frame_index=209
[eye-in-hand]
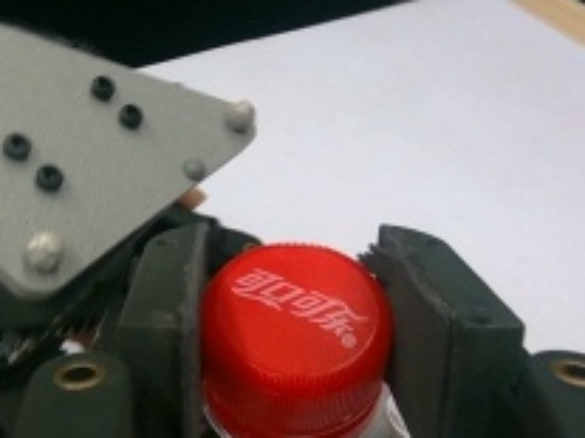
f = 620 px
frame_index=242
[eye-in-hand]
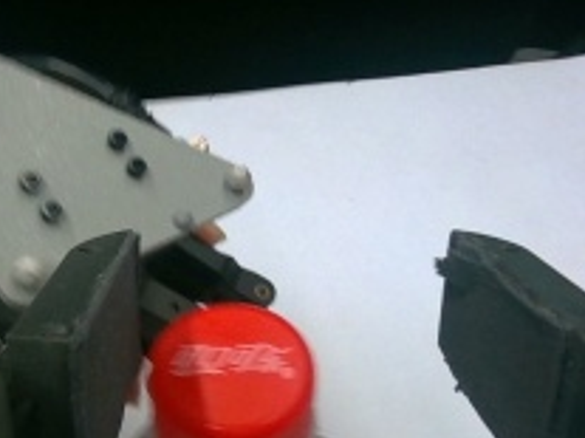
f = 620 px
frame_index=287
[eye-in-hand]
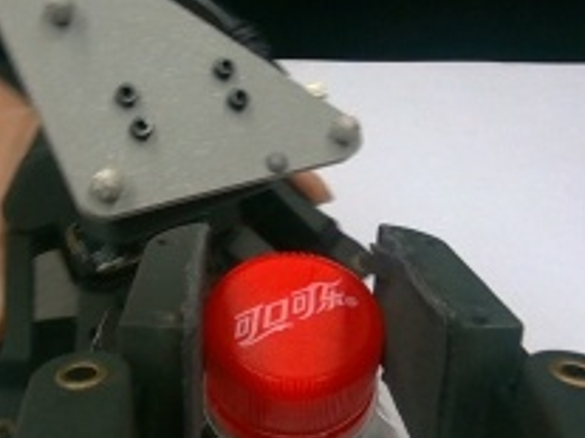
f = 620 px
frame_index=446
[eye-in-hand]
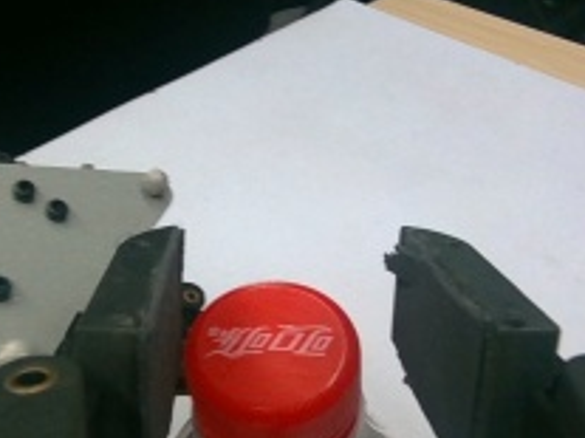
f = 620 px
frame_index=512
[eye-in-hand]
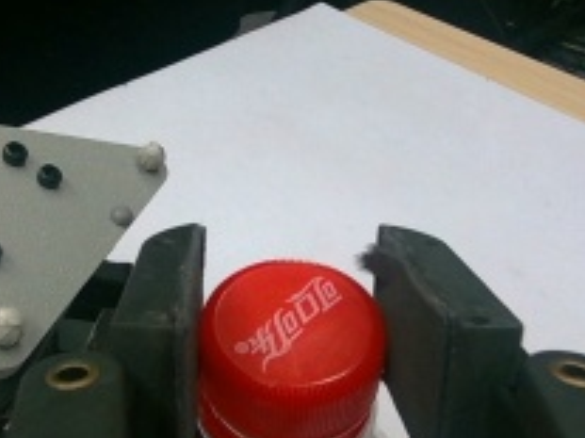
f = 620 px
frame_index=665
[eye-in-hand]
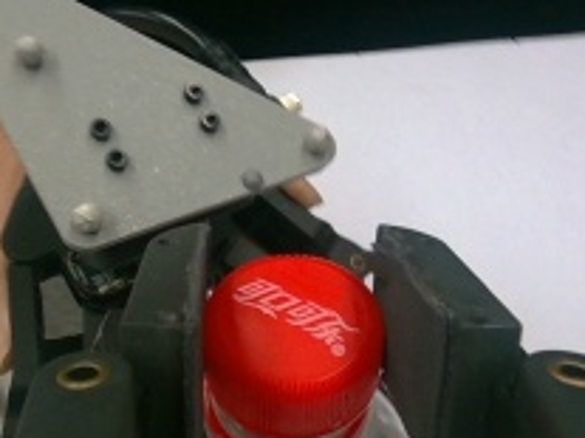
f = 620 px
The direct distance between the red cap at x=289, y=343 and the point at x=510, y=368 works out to 2.7 cm.
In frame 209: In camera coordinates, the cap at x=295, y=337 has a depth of 8.8 cm.
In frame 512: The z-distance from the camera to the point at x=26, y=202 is 10.0 cm.
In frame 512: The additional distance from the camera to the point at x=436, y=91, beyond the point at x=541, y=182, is 8.1 cm.
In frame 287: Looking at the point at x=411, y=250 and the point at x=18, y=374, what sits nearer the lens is the point at x=411, y=250.
